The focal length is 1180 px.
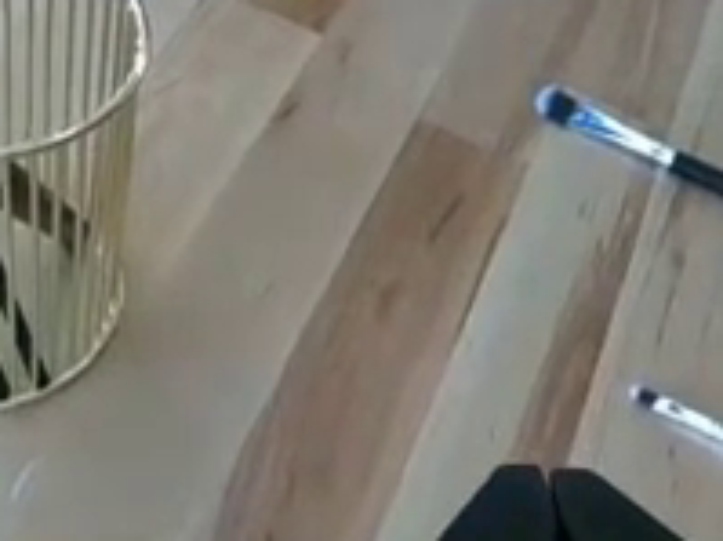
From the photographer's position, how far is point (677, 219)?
42.3 centimetres

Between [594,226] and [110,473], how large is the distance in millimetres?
188

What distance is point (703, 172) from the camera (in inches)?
17.13

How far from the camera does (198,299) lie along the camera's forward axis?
36.0 centimetres

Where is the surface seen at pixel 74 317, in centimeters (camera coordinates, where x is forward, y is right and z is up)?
(31.8, -7.5, -1.3)

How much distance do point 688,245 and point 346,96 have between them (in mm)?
133

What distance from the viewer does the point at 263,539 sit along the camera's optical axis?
31.8 cm

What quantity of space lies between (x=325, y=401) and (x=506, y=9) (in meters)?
0.203

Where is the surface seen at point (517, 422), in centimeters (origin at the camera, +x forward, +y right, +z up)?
(35.6, 4.8, -4.7)

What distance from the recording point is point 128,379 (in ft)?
1.109

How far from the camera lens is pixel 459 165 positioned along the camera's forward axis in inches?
16.37

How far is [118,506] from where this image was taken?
0.315 metres

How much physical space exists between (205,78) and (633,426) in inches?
7.39

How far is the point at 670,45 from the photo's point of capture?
0.483 metres

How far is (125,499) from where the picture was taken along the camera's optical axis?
317mm

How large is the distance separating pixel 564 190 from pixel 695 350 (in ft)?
0.246

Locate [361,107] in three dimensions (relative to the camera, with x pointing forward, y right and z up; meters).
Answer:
(0.423, 0.001, 0.058)
